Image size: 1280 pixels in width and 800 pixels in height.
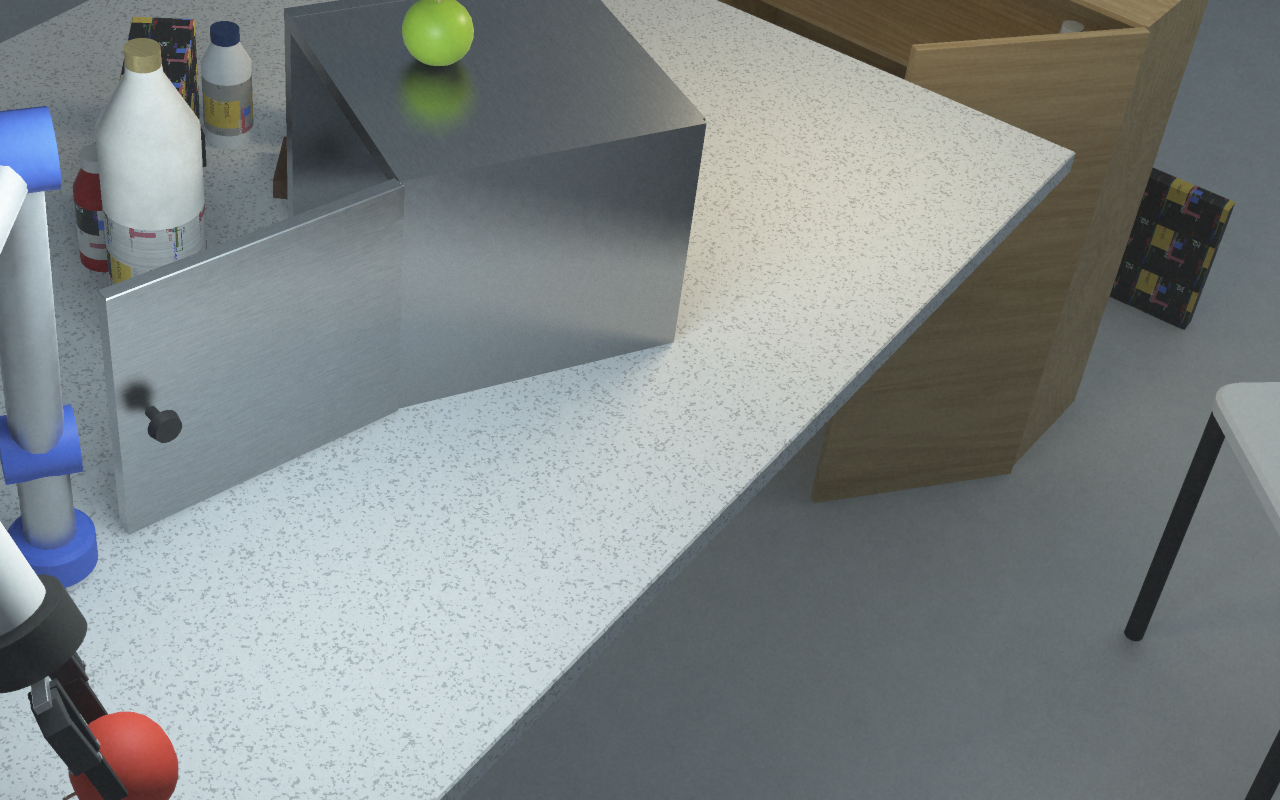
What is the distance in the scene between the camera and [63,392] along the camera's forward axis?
172.7 cm

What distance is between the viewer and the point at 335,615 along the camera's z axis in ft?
5.121

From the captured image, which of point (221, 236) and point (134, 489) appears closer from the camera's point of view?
point (134, 489)

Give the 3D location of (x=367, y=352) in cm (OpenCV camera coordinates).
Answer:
(-23.8, -4.1, 167.6)

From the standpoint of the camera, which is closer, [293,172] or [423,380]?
[423,380]

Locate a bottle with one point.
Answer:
(227,88)

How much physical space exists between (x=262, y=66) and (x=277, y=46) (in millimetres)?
47

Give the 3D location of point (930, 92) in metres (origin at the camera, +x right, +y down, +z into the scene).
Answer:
(0.344, -0.365, 2.277)

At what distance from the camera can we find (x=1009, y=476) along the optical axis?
3.011 meters

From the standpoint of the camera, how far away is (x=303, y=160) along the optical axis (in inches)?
73.95

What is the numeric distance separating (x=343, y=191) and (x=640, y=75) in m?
0.353

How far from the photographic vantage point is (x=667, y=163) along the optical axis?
171.6cm

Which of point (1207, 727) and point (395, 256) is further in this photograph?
point (1207, 727)

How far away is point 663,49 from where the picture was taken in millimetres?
2287

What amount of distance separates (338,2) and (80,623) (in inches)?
30.52

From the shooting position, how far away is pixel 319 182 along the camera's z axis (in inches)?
74.97

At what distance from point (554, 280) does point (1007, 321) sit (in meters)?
1.199

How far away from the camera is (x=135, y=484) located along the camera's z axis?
1.571 metres
